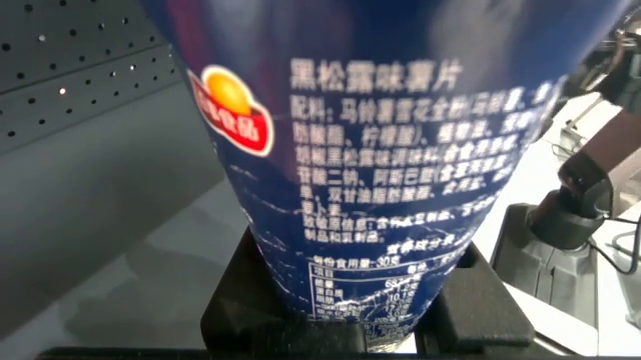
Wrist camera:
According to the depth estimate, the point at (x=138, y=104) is 38 cm from the camera.
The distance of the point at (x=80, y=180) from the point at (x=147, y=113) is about 11 cm.
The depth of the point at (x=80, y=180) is 30 cm.
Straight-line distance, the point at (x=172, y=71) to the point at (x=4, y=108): 17 cm.
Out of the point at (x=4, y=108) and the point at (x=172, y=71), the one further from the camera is the point at (x=172, y=71).
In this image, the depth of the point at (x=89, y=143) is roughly 32 cm.
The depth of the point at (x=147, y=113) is 37 cm.
